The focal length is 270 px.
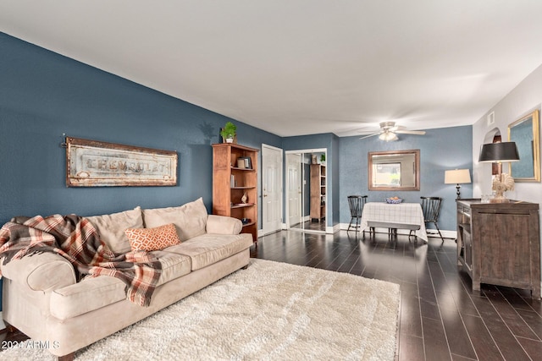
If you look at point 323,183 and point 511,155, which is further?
point 323,183

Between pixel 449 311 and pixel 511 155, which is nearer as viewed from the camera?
pixel 449 311

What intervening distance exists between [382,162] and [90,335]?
20.2 feet

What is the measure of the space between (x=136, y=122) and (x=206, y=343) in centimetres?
269

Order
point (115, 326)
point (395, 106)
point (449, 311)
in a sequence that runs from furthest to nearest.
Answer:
1. point (395, 106)
2. point (449, 311)
3. point (115, 326)

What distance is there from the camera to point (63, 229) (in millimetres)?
2352

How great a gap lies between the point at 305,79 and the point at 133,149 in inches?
89.3

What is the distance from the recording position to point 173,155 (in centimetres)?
379

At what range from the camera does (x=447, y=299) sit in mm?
2676

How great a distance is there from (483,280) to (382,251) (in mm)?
1693

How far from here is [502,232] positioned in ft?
9.32

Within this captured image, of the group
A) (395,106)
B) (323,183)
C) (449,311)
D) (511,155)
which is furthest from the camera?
(323,183)

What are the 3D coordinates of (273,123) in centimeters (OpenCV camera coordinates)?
(6, -117, 548)

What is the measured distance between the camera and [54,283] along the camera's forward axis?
69.9 inches

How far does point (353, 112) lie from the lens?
4629 millimetres

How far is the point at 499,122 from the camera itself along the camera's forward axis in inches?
157

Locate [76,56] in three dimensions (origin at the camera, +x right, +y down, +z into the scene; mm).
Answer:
(-1958, -1254, 2672)

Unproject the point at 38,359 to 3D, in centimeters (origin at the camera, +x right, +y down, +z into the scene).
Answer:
(-156, 120, 178)

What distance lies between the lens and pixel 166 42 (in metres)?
2.39

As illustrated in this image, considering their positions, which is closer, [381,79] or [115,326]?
[115,326]

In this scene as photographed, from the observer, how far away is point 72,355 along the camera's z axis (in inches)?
69.1

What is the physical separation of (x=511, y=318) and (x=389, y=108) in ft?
10.3

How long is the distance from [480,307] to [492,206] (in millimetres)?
1079
